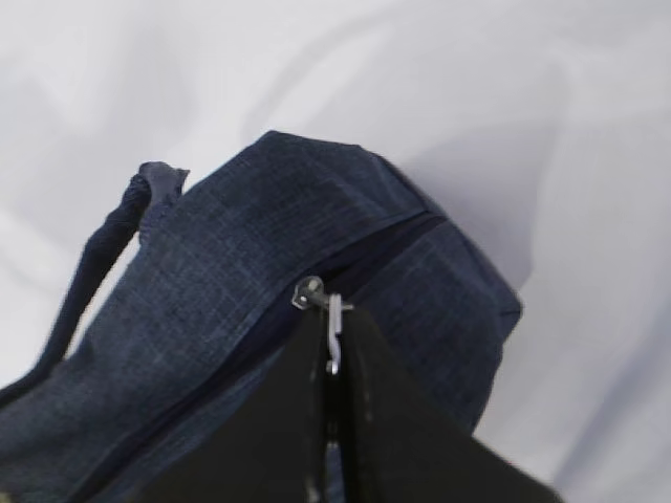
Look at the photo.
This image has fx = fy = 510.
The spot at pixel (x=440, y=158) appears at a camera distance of 36.1cm.
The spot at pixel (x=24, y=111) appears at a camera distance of 45.2cm.
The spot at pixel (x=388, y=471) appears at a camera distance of 6.1cm.
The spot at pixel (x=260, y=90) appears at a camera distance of 40.0cm.
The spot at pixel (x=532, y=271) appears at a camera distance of 33.8cm.
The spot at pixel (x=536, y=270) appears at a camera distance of 33.8cm.
